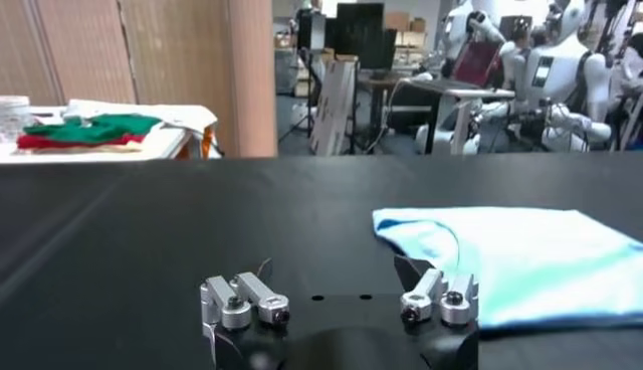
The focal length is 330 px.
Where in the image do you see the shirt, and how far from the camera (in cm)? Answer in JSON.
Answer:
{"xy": [523, 256], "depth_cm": 33.5}

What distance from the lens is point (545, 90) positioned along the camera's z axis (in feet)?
5.894

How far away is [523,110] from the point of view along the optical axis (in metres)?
1.968

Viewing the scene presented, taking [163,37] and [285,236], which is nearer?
[285,236]

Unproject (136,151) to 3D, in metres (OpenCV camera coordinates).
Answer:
(-0.392, -0.073, 0.692)

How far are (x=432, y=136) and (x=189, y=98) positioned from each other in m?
1.748

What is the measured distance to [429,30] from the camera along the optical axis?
621.9 cm

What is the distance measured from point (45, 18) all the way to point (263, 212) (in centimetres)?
186.2

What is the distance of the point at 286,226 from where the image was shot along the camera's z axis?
0.447 m

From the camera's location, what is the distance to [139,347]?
272 millimetres

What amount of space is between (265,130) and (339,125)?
109.5cm

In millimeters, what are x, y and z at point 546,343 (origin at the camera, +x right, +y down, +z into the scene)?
(193, 135, 281)

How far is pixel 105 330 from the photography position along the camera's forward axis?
0.286 meters

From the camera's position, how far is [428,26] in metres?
6.193

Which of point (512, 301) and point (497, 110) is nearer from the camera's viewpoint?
point (512, 301)

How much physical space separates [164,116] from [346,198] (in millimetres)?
652

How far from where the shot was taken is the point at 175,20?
159.1 cm

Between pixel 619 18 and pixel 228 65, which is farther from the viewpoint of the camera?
pixel 619 18
